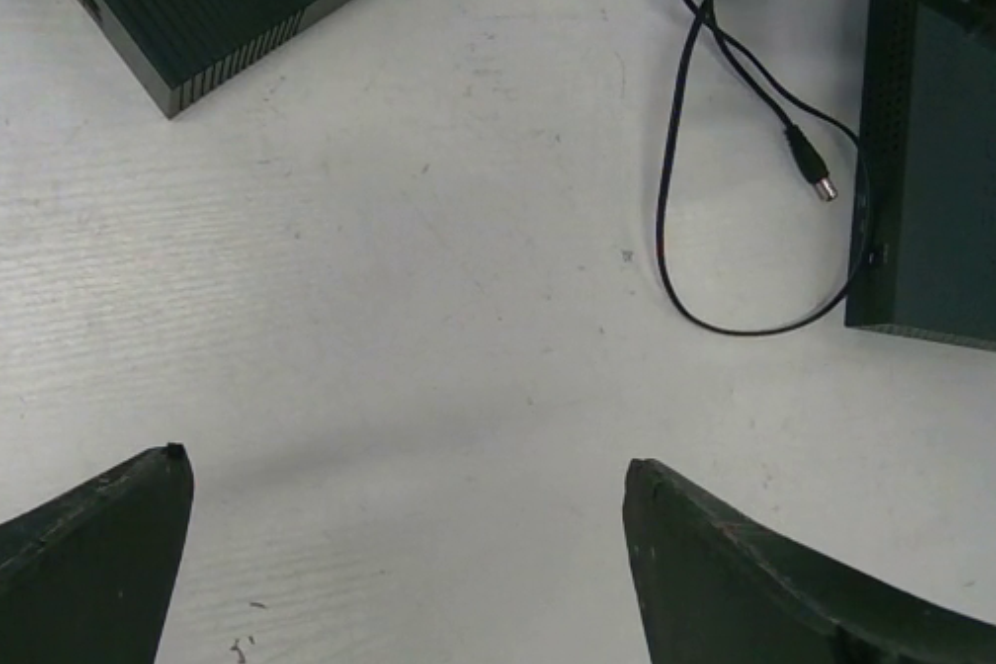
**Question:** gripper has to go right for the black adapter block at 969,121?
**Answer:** Yep

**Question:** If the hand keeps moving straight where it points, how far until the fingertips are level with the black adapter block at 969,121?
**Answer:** 225 millimetres.

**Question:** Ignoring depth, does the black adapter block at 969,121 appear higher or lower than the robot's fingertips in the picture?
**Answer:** Higher.

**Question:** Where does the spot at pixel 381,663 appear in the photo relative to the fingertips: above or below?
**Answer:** Below.

